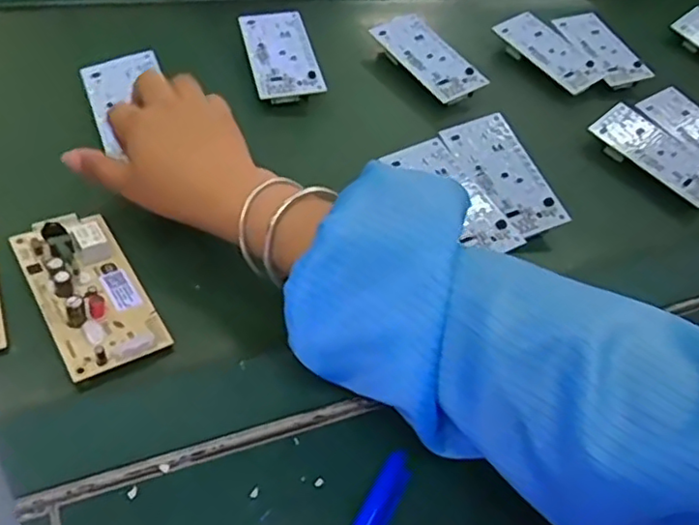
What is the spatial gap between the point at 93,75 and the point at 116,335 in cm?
22.9

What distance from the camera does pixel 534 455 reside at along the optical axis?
29.3cm

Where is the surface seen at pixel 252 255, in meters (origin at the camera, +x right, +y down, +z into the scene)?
(-0.055, -0.004, 0.361)

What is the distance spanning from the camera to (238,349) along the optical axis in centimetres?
36.9

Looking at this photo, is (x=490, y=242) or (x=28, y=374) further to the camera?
(x=490, y=242)

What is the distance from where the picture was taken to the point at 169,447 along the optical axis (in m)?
0.33

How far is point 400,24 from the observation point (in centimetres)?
60.3

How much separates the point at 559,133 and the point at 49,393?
45.5cm

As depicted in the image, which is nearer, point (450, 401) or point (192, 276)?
point (450, 401)

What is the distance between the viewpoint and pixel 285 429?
34.4cm

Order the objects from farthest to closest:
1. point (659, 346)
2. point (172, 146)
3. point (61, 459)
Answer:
point (172, 146), point (61, 459), point (659, 346)

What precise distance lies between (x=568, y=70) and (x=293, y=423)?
459 millimetres

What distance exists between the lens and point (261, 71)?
1.742 feet

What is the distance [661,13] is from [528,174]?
23.14 inches

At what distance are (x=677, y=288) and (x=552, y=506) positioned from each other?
303 millimetres

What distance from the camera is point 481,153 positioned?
49.9 cm

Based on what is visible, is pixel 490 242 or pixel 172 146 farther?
pixel 490 242

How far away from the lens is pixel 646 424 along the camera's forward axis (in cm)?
25.6

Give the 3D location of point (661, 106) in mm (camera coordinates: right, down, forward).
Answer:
(297, -148, 597)

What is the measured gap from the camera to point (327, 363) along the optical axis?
12.98 inches

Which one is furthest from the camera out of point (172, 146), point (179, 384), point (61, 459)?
point (172, 146)

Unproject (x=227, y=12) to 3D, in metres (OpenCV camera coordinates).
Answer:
(-0.111, -0.229, 0.585)

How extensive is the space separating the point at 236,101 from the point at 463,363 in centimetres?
31.8
